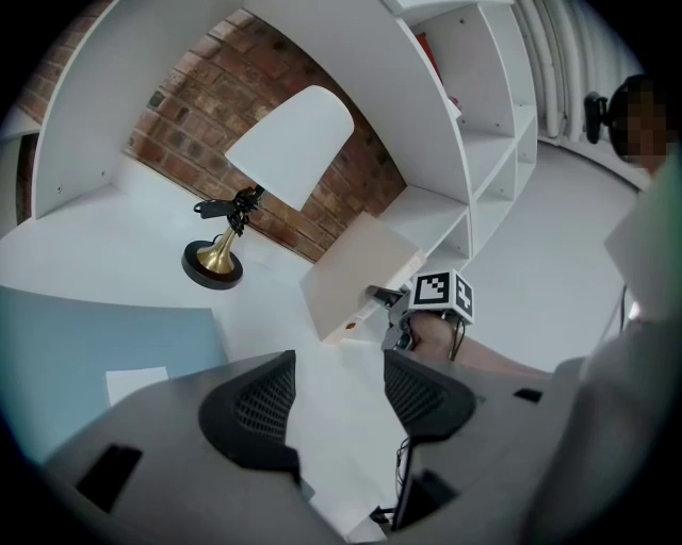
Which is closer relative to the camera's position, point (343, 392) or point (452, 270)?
point (452, 270)

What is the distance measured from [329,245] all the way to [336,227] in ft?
0.25

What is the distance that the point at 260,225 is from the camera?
18.17 inches

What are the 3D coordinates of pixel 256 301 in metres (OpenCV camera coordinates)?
(-0.185, 0.065, 0.331)

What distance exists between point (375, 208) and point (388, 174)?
13.6cm

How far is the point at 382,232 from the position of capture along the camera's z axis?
40.7 centimetres

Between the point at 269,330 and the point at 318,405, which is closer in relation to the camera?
the point at 318,405

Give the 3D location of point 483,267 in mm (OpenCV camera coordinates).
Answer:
(803, -26, 729)

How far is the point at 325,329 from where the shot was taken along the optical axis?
40.0cm

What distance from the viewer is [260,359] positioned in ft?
0.24

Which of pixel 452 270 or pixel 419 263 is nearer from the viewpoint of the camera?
pixel 452 270

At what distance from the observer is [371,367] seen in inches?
17.80

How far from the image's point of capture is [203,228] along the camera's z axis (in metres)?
0.32

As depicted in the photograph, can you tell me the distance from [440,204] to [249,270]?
21.44 inches

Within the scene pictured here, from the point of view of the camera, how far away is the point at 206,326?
0.496 ft

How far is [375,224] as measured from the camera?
433 millimetres

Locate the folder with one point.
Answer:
(85, 341)

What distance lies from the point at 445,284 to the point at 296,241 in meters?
0.47
